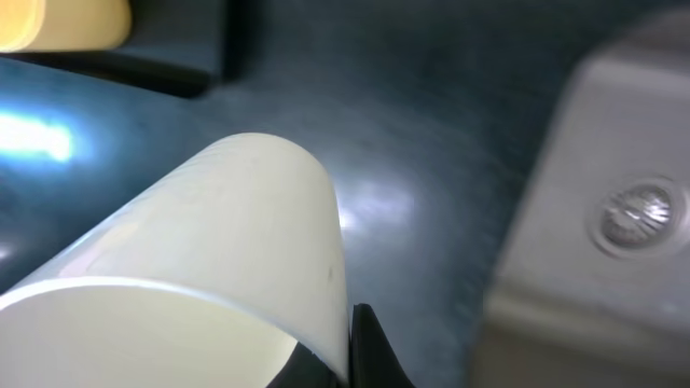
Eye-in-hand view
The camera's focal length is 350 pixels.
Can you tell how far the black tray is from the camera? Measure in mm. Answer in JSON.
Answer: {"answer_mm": 283}
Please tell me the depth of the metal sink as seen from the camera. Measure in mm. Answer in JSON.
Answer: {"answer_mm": 475}
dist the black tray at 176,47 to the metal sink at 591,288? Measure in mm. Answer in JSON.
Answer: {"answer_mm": 565}
